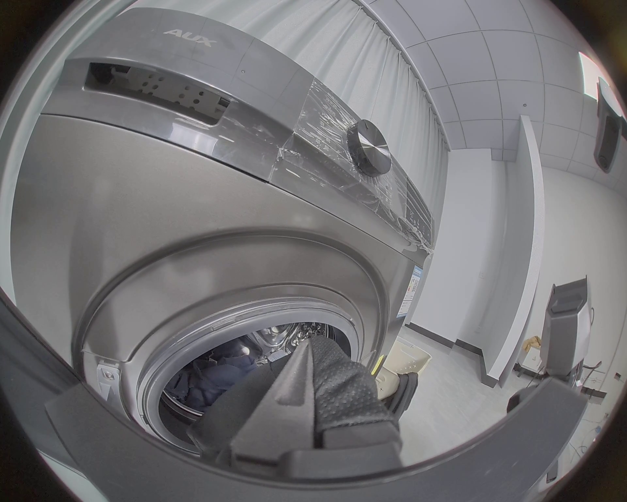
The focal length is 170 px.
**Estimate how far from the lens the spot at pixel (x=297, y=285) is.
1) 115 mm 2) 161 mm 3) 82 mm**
2

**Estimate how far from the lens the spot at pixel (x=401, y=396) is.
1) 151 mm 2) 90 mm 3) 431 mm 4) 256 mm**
3

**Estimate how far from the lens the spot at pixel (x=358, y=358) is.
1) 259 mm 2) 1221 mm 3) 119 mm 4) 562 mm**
1

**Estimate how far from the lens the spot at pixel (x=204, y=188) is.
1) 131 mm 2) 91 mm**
2

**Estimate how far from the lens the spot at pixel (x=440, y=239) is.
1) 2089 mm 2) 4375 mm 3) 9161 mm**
1

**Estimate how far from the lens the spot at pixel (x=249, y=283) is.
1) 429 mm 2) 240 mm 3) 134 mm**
3

